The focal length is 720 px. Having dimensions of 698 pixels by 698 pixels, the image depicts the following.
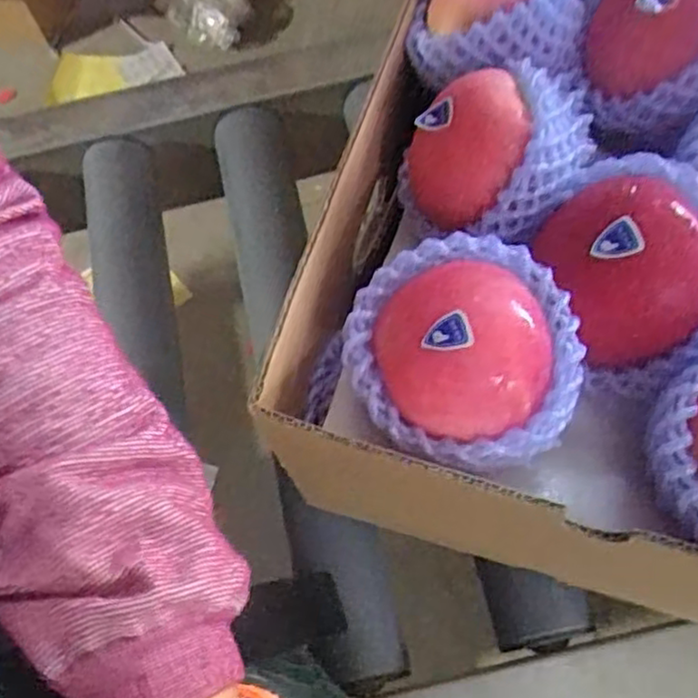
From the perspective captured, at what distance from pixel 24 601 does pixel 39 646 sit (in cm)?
1.4

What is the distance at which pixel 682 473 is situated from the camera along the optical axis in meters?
0.278

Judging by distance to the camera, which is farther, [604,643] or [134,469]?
[604,643]

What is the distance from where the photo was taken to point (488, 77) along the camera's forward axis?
34.4cm

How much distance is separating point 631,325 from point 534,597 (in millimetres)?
200

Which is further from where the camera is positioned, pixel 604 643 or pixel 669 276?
pixel 604 643

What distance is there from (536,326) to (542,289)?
1.8cm

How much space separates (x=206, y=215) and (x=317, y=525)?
2.385 feet

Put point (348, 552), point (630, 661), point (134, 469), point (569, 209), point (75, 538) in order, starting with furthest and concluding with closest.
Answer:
point (348, 552) > point (630, 661) > point (569, 209) > point (134, 469) > point (75, 538)

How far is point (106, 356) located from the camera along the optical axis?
25.7 centimetres

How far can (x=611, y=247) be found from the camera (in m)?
0.292

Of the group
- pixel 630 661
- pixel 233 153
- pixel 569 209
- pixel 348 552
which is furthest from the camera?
pixel 233 153

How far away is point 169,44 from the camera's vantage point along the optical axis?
4.702 feet

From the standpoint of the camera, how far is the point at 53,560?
218 mm

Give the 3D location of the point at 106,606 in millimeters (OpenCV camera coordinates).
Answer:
(-71, 76, 211)

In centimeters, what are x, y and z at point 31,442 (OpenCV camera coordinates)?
(-10.3, 3.1, 23.4)

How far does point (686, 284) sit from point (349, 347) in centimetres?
14.2

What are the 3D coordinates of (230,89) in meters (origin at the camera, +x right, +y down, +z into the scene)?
(-0.104, -0.229, 0.631)

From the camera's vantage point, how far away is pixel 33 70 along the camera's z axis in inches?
59.77

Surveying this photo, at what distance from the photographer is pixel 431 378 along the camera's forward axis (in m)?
0.283

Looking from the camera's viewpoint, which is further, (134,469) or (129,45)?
(129,45)

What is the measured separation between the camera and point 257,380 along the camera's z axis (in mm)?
305

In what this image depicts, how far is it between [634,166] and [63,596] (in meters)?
0.278
